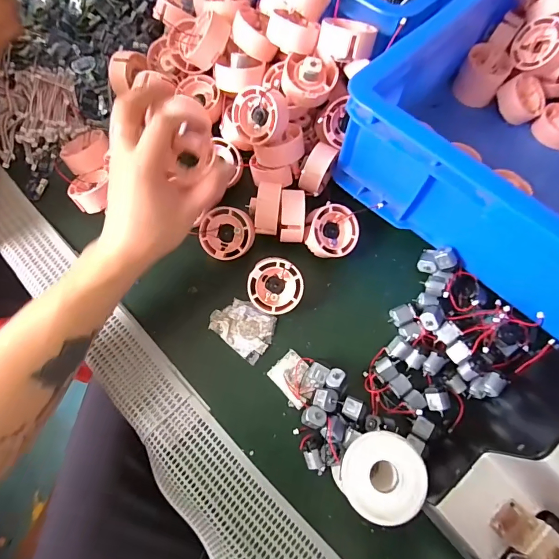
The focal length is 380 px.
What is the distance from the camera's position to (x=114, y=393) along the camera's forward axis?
367mm

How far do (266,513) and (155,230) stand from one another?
26.6 cm

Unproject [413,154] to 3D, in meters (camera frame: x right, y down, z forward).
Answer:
(0.112, -0.105, 0.322)

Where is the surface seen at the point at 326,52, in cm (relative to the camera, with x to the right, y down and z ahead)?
(4.8, -23.2, 38.8)

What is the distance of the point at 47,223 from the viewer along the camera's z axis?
42.4 cm

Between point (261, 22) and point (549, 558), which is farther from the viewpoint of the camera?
point (261, 22)

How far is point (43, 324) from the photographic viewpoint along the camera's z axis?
30.2 centimetres

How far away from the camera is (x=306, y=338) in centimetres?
39.2

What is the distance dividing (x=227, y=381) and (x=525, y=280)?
0.328m

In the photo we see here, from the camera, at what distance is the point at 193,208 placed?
1.015ft

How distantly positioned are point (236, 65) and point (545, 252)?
0.343 metres

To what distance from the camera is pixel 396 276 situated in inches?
16.49

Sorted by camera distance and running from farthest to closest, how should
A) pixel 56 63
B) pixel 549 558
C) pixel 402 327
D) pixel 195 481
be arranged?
1. pixel 56 63
2. pixel 402 327
3. pixel 195 481
4. pixel 549 558

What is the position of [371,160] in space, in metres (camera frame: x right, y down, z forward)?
(0.095, -0.124, 0.398)

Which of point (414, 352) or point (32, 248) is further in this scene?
point (32, 248)

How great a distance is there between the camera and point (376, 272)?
1.383 ft

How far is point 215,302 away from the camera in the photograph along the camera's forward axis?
1.449 feet

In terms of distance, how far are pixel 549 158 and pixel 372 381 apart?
371mm

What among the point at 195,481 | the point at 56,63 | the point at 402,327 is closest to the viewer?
the point at 195,481

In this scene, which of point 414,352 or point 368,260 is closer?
point 414,352

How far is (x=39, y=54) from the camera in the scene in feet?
1.630

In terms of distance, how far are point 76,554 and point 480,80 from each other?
28.43 inches

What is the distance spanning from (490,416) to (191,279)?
12.94 inches
